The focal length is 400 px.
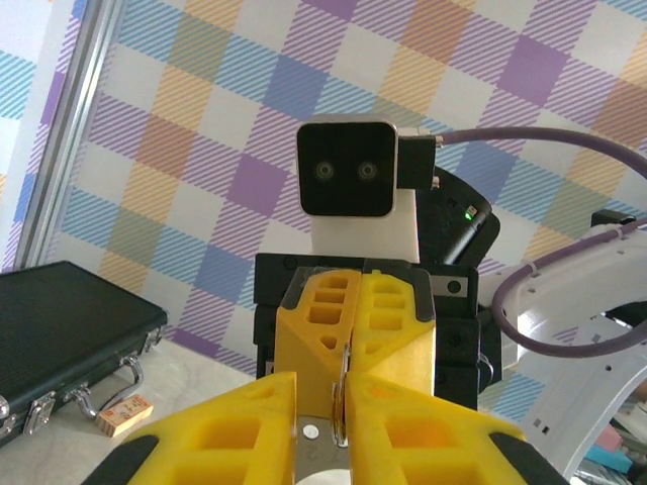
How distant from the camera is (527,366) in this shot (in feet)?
2.407

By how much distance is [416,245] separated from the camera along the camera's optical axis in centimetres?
18.8

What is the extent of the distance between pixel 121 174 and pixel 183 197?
0.118 m

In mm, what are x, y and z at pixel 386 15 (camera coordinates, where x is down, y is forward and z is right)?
(-373, 644, 113)

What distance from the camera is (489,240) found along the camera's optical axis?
26.6cm

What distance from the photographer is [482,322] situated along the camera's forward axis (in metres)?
0.277

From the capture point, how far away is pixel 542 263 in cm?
31.6

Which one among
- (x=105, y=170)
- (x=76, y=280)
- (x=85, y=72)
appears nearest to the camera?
(x=76, y=280)

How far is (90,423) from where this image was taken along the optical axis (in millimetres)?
444

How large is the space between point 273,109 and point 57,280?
1.404ft

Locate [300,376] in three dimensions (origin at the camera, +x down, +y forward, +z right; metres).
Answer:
(0.037, 0.111, -0.005)

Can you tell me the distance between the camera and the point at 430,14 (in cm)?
64.1

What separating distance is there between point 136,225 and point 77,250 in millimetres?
127

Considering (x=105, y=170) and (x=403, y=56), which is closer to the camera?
(x=403, y=56)

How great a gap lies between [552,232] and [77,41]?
86.3cm

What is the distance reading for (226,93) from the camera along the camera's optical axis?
2.217 feet

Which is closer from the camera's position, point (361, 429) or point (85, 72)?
point (361, 429)
